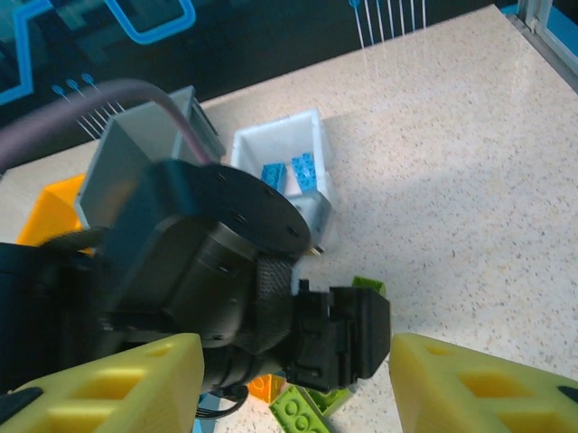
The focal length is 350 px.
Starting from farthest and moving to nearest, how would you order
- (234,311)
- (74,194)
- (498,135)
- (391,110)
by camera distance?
(74,194) > (391,110) > (498,135) > (234,311)

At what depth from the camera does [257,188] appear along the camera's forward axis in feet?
0.527

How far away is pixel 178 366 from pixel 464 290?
33.4 cm

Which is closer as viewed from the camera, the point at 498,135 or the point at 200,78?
the point at 498,135

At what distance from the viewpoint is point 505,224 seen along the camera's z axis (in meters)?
0.369

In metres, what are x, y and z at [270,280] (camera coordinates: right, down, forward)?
(-0.007, 0.023, 0.132)

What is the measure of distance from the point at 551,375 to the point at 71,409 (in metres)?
0.086

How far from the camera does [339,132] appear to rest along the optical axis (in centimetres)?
53.8

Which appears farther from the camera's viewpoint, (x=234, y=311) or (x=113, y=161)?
(x=113, y=161)

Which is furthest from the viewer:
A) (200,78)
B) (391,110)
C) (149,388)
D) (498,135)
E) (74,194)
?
(200,78)

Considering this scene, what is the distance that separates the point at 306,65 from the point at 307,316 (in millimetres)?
576

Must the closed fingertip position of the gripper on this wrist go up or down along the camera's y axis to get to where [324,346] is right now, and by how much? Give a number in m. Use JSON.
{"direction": "down", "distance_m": 0.042}

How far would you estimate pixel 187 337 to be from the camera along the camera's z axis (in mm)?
86

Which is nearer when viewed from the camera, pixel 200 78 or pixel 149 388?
pixel 149 388

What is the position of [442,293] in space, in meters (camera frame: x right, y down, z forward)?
(0.151, 0.073, 0.350)

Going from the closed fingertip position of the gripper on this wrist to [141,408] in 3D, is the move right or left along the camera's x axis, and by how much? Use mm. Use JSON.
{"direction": "left", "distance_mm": 26}

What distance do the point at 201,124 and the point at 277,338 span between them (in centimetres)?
44.7

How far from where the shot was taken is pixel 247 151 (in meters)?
0.485

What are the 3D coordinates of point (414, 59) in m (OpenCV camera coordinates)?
(0.206, -0.267, 0.581)

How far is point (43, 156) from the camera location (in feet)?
2.736

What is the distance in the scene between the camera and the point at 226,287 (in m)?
0.129

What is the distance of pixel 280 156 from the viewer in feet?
1.669

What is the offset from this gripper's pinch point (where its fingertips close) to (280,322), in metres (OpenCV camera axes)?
(-0.006, 0.009, 0.056)

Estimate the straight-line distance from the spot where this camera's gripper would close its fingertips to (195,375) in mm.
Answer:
26

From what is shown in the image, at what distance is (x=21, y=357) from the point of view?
0.120m

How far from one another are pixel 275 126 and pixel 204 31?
0.943 feet

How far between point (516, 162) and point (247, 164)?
0.328m
